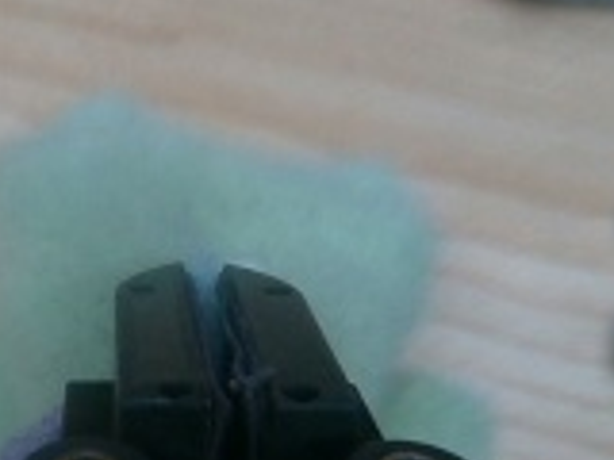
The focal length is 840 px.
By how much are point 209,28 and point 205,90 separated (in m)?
0.015

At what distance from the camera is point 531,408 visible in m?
0.151

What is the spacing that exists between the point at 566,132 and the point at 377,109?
0.124ft

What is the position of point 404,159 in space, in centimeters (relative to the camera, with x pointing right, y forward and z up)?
(1.7, 16.8, 1.3)

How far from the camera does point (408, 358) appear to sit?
143mm

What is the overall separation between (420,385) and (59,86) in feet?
0.278

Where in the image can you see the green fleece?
[209, 205]

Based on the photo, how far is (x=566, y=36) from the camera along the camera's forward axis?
0.194m

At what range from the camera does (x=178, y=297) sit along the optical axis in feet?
0.314

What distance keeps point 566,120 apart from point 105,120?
9.2 centimetres

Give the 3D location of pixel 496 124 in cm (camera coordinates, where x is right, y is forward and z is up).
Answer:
(3.6, 17.8, 2.0)

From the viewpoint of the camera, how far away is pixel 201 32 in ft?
0.558

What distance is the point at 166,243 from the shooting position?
0.114 meters

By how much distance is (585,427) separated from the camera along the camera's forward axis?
0.152 metres

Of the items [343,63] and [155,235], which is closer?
[155,235]

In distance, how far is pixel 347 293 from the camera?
0.126m

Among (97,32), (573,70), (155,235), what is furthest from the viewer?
(573,70)

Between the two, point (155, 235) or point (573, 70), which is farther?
point (573, 70)
